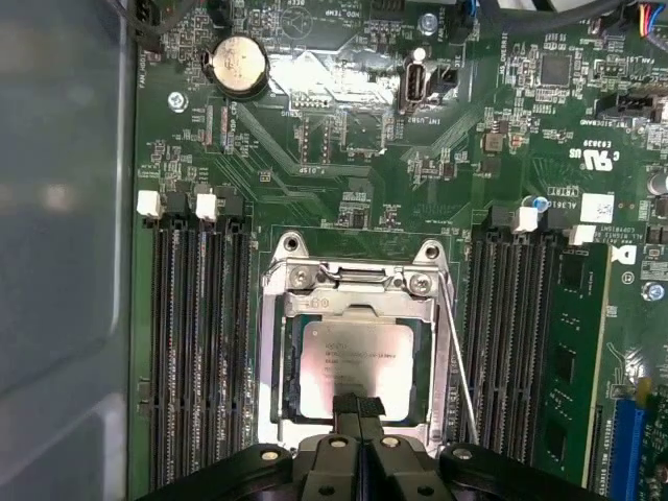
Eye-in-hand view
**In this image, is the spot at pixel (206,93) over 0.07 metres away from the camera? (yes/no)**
yes

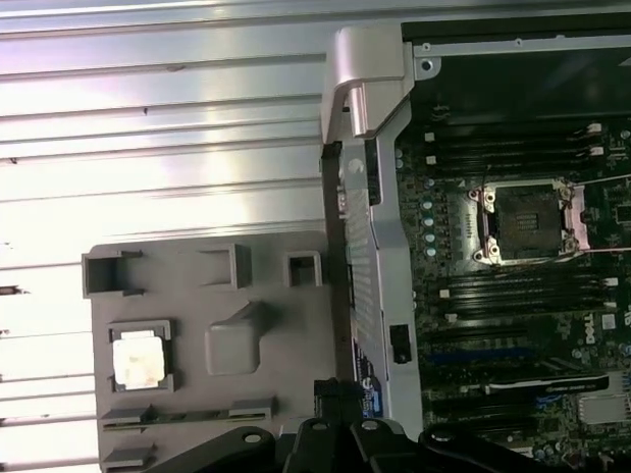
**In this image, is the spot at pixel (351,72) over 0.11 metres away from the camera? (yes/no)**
yes

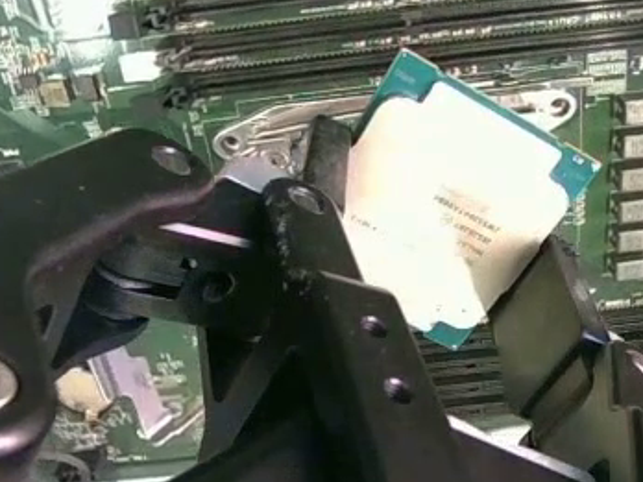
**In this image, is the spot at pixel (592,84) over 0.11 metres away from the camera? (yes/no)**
yes

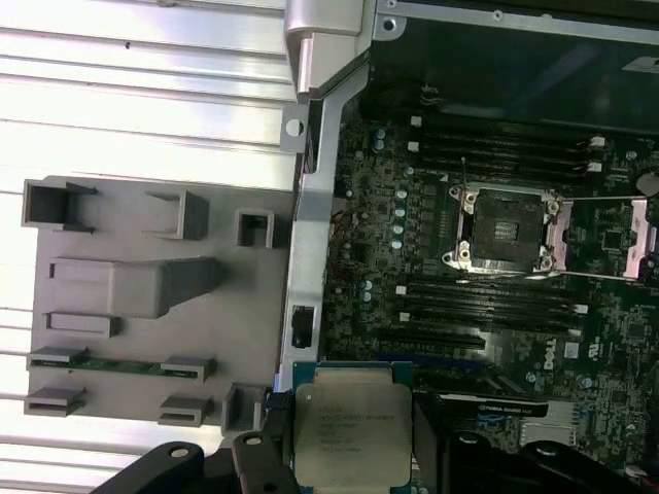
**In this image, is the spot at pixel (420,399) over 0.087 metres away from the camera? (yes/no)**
yes

